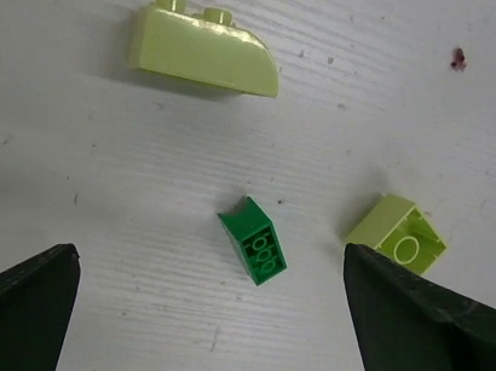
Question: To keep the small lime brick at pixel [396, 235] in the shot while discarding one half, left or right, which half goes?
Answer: Left.

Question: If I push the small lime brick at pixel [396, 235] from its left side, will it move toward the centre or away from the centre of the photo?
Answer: Away from the centre.

